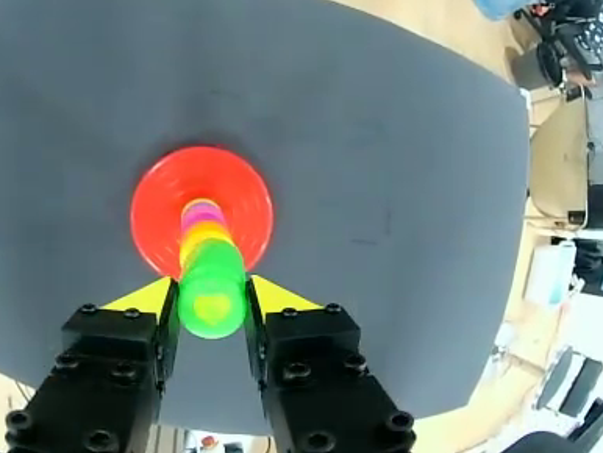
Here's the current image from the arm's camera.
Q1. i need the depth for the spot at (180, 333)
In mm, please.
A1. The spot at (180, 333) sits about 399 millimetres away.

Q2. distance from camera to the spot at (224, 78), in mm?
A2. About 376 millimetres.

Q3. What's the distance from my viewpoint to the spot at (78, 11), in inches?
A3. That's 11.8 inches.

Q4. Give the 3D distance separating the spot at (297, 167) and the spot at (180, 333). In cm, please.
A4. Just about 26.4 centimetres.

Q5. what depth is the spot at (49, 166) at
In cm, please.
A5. Roughly 32.0 centimetres.

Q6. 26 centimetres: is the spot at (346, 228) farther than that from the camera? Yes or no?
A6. yes

